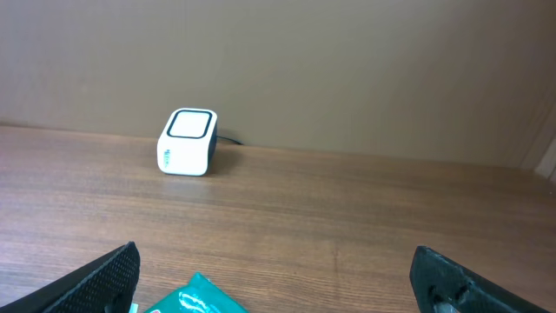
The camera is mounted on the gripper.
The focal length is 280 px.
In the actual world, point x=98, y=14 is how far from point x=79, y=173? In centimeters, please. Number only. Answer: 31.2
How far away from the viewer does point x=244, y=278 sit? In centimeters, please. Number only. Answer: 31.1
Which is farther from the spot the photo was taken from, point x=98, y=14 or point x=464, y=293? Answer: point x=98, y=14
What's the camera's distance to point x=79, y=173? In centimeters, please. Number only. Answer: 49.0
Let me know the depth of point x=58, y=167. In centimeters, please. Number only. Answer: 50.4
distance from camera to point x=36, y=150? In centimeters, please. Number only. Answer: 55.4
